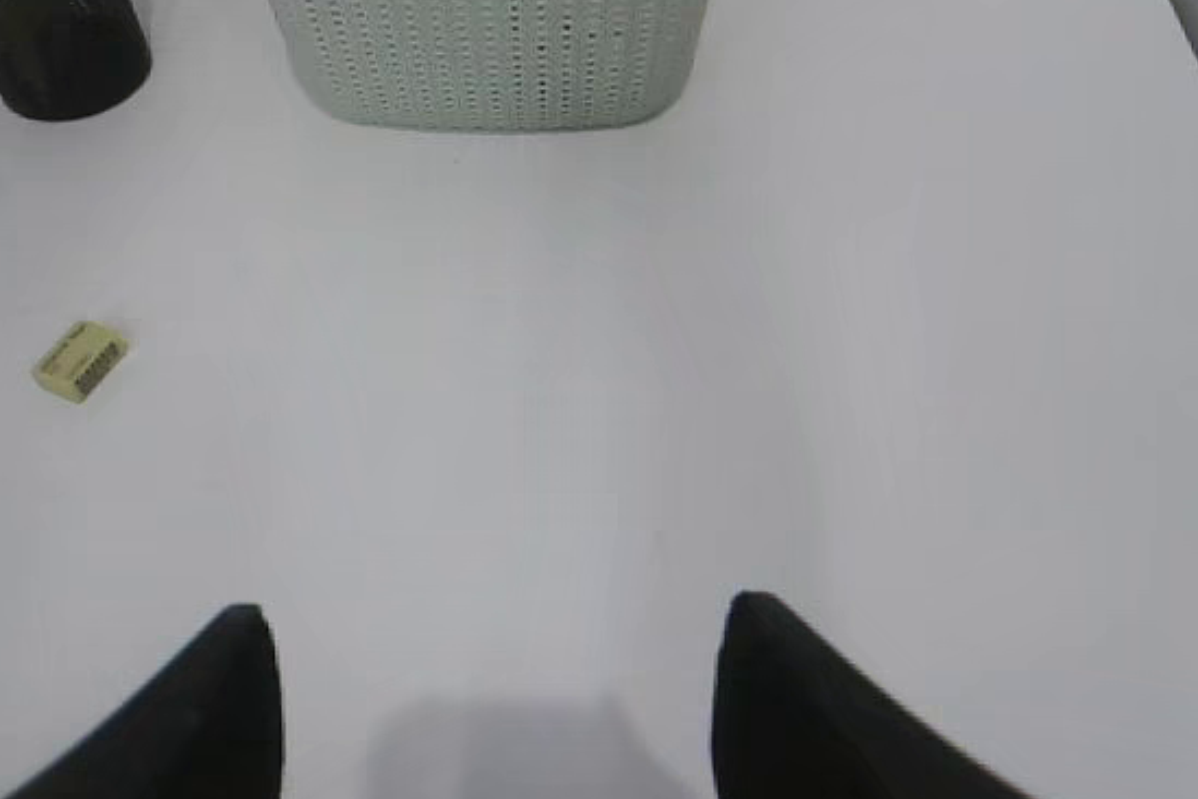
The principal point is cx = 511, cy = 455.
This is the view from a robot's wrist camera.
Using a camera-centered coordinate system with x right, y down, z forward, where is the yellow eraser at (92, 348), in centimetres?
(-16.5, -4.2, 42.4)

